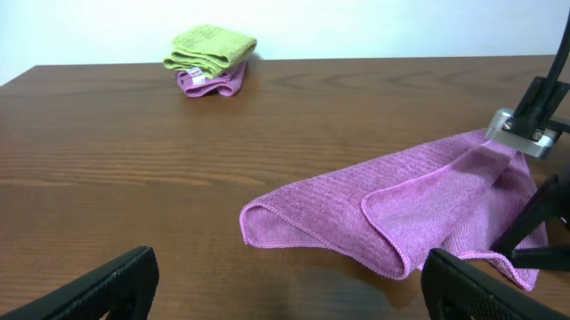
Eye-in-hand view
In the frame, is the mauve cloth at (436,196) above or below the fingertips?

The mauve cloth at (436,196) appears above the fingertips in the frame.

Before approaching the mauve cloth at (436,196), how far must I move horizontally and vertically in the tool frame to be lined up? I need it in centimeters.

Move the gripper 14.9cm to the right and 8.6cm down.

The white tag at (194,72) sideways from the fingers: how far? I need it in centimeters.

14.8cm to the left or so.

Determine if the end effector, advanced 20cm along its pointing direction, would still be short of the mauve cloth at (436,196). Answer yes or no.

No.

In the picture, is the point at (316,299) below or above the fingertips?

In the picture, the point at (316,299) is below the fingertips.

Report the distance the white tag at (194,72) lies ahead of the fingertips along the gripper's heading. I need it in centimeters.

Roughly 40.2cm.

